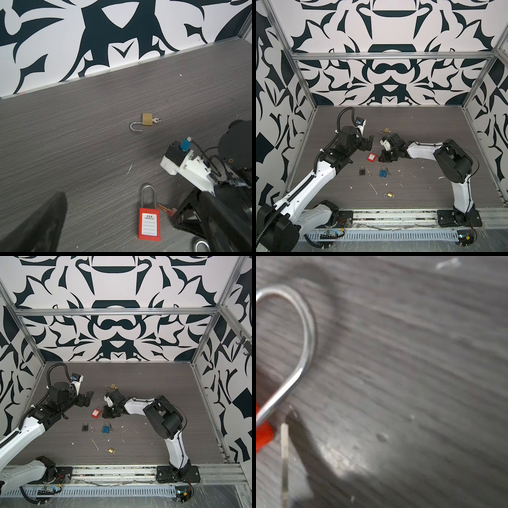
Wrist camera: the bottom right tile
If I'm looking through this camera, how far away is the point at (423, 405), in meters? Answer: 0.076 meters
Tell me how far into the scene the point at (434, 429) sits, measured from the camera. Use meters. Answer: 0.076 meters
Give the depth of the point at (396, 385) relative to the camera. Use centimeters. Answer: 7.7 centimeters
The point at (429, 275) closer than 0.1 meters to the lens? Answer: Yes
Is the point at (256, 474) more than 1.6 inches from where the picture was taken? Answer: Yes
